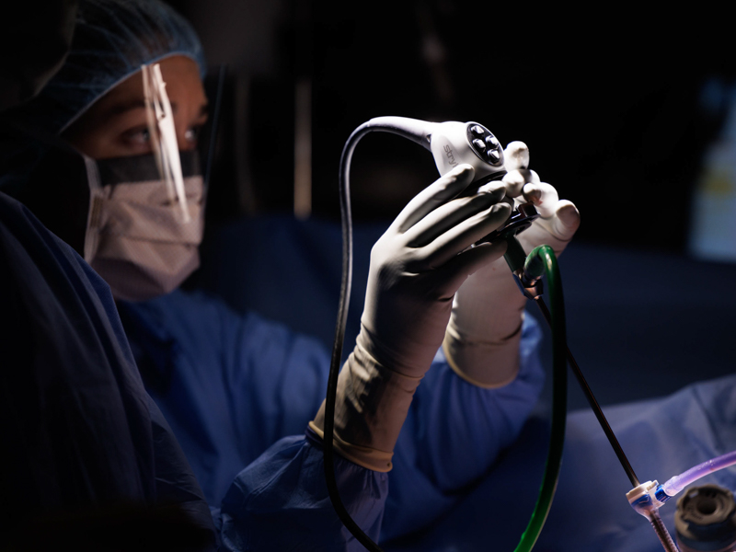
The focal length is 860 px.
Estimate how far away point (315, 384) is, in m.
1.024
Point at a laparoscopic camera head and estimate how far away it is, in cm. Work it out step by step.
Pixel: (449, 143)
Endpoints: (372, 119), (502, 161)
Size in the image = sqrt((502 - 372)^2 + (161 - 119)^2) = 137 px
True size: about 11.6 cm
Depth = focal length * true size / size in the image = 860 * 11.6 / 137 = 72.8 cm
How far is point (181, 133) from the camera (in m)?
0.941
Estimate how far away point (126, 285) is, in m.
0.927
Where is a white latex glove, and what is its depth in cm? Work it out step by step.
Pixel: (409, 311)
Endpoints: (346, 457), (470, 167)
Size in the image = sqrt((470 - 346)^2 + (457 - 167)^2) = 315 px
True size: about 26.8 cm
Depth = focal length * true size / size in the image = 860 * 26.8 / 315 = 73.2 cm
